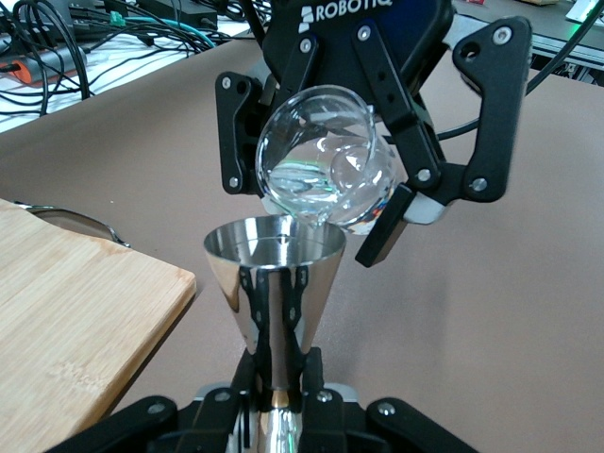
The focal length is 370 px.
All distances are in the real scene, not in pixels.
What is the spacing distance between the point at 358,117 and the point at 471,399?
0.206 metres

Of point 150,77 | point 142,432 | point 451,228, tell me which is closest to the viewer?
point 142,432

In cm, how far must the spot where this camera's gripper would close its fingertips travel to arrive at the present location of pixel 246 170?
10.2

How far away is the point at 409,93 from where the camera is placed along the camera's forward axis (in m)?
0.157

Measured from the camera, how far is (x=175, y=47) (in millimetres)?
682

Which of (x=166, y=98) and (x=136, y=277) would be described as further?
(x=166, y=98)

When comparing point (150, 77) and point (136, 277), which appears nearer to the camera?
point (136, 277)

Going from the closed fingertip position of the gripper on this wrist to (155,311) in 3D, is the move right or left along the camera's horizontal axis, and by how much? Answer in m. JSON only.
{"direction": "left", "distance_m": 0.087}

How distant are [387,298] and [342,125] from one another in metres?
0.181

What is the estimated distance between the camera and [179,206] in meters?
0.343

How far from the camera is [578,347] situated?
293 mm

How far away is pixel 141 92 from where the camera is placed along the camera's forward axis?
510mm

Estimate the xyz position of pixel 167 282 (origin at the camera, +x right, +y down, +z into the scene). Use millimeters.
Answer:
(-96, 36, 255)

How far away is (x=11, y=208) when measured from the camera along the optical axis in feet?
0.937

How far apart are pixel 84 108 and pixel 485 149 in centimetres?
47.6

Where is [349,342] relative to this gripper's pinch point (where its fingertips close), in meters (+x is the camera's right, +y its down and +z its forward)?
(0.042, 0.018, 0.100)

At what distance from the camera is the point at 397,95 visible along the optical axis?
154 mm

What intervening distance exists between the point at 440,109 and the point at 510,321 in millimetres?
455

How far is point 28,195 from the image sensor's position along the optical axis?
0.318 metres

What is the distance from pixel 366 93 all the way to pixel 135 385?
20.8 cm

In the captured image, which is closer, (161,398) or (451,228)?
(161,398)

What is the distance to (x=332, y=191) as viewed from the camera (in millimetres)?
160

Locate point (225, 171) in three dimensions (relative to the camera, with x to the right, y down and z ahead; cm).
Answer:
(-4.3, -3.2, 19.8)

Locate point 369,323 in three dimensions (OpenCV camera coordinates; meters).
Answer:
(0.049, 0.071, 0.279)

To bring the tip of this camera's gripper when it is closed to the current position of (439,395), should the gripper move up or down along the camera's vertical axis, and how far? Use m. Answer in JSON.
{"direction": "down", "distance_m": 0.049}

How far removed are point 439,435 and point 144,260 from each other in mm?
230

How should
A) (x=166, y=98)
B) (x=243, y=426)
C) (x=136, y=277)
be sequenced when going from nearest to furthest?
(x=243, y=426)
(x=136, y=277)
(x=166, y=98)
